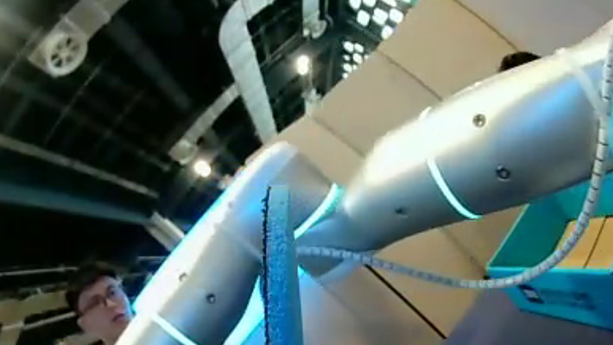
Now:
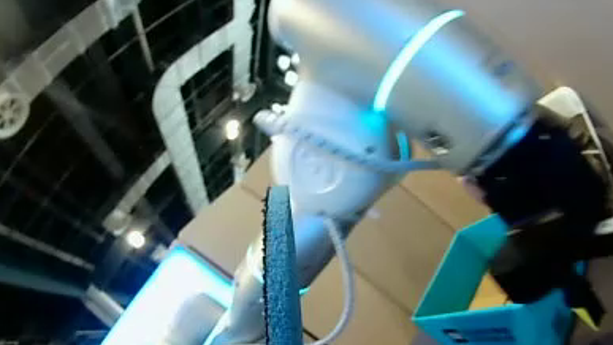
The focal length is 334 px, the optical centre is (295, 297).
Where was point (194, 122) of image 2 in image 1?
[262, 56]
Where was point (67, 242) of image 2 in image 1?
[131, 171]
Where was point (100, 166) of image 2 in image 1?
[165, 98]
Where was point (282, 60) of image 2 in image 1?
[353, 0]
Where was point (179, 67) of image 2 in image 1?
[245, 3]
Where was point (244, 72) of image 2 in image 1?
[314, 9]
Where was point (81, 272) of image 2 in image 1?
[145, 200]
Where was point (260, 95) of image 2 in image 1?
[331, 32]
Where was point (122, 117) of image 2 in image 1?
[187, 50]
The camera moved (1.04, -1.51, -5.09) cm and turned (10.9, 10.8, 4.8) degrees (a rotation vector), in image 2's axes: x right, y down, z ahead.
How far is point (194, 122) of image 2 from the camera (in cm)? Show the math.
Match in image 1: (262, 56)
Lens distortion: too large to triangulate
Estimated depth ≈ 510.9 cm
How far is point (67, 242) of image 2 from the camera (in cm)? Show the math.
Match in image 1: (131, 171)
Lens distortion: too large to triangulate
Estimated depth ≈ 511.3 cm
